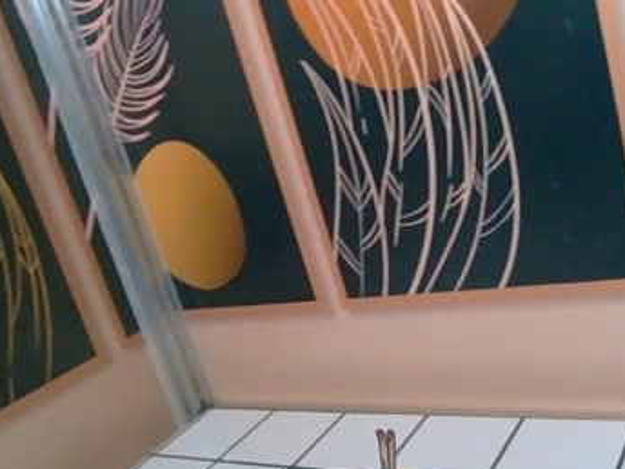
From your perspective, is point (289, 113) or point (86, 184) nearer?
point (289, 113)

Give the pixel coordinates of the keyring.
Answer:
(386, 459)

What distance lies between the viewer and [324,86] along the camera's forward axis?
2.248 ft

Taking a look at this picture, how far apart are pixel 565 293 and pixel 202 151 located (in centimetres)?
41.7

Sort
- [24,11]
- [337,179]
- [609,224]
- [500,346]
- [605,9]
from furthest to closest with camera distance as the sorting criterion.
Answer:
[24,11] → [337,179] → [500,346] → [609,224] → [605,9]

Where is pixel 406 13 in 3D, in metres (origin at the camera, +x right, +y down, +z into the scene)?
(0.080, -0.188, 0.613)

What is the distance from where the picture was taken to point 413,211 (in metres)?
0.675

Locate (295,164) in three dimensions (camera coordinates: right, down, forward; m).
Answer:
(-0.017, -0.071, 0.737)

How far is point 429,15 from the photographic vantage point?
0.601 meters

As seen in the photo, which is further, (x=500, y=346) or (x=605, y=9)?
(x=500, y=346)

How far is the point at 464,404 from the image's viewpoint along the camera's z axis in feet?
2.321

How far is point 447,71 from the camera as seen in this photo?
0.608m

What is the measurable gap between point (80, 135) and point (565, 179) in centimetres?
55.8

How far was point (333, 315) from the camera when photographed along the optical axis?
775 mm

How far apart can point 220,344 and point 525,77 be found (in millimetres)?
504

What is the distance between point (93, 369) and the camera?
848mm

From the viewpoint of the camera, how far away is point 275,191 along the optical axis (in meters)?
0.764

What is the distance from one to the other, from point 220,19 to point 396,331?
0.361 m
